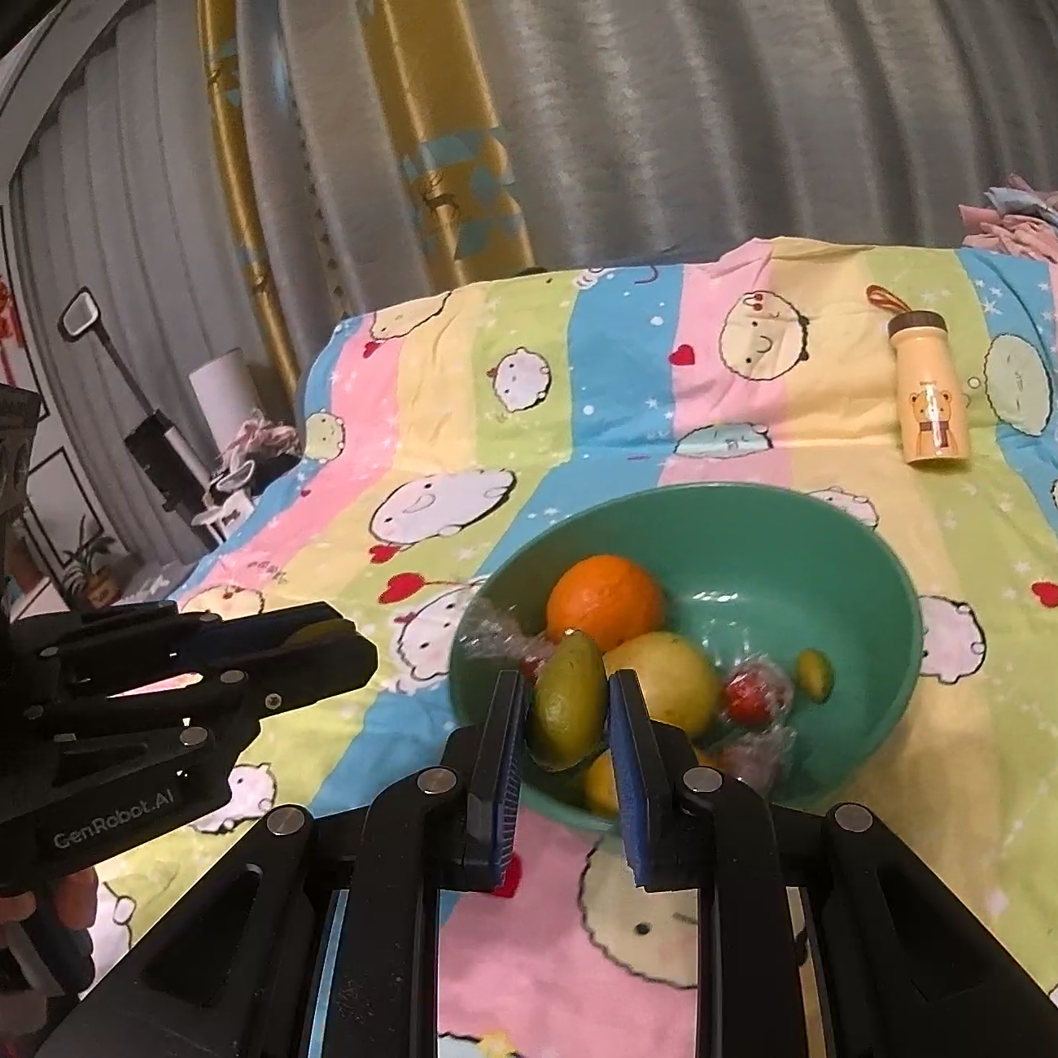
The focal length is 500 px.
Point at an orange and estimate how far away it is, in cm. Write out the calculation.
Pixel: (606, 601)
Opposite edges: (546, 626), (655, 579)
Span in the image = sqrt((655 - 546)^2 + (626 - 579)^2) = 119 px
Real span: about 6.4 cm
Depth = focal length * real span / span in the image = 500 * 6.4 / 119 = 26.9 cm
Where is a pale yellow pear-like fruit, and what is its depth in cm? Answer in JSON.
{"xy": [671, 680], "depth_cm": 20.7}
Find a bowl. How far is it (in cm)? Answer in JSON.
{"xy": [891, 607], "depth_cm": 18.4}
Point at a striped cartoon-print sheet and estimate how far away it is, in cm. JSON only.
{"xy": [732, 358], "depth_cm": 44.7}
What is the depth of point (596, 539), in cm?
29.1
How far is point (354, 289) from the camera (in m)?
0.950
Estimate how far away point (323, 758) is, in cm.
27.0
